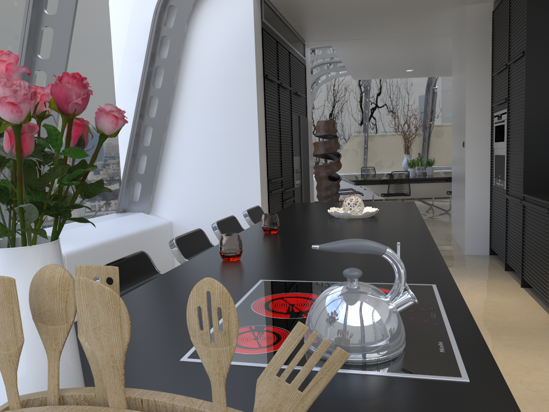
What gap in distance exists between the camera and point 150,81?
4.78m

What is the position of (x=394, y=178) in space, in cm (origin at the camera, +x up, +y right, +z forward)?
(50, 219, 864)

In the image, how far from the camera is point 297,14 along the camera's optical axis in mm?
5545

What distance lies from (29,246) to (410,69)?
9792 millimetres

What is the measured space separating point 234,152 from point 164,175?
0.81m

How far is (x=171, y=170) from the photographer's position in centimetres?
493

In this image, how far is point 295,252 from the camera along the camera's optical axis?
6.70ft

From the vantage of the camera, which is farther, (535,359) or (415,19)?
(415,19)

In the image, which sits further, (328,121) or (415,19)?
(328,121)

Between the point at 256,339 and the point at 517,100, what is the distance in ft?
14.0

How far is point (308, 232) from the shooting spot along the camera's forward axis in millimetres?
2566

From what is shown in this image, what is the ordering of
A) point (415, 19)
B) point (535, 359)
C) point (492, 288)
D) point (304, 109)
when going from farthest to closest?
point (304, 109) > point (415, 19) > point (492, 288) > point (535, 359)

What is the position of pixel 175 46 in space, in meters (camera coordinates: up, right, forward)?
(1.57, -0.97, 4.67)

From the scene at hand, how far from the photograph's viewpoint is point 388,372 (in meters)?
0.90

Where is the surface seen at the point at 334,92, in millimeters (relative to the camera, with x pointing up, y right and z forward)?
(2856, 1519, 11977)

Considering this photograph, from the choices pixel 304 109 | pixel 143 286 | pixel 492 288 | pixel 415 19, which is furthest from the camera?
pixel 304 109

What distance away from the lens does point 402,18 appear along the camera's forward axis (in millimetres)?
5886

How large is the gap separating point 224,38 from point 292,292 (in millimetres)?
3739

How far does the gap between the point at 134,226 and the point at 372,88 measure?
8.96 meters

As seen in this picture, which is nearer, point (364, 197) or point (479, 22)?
point (479, 22)

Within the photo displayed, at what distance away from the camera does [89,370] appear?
0.96 meters

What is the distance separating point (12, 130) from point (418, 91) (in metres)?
12.3

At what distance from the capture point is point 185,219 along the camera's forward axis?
4.95 meters
